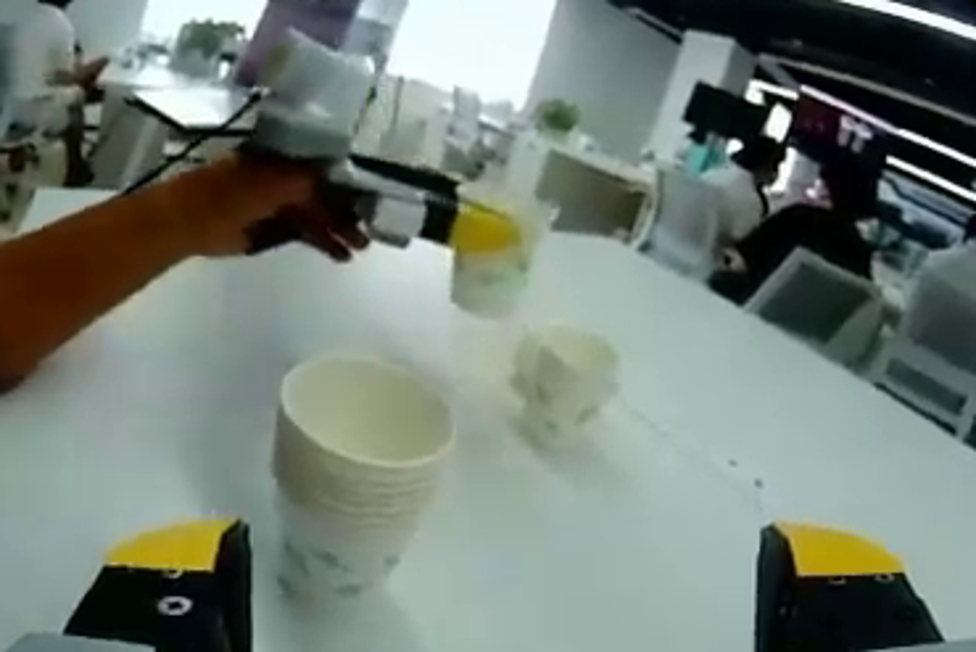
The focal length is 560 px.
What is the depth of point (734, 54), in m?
6.47
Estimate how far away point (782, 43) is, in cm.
557.0
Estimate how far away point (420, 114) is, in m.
5.47
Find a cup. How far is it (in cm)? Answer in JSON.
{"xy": [565, 365], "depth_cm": 42.5}
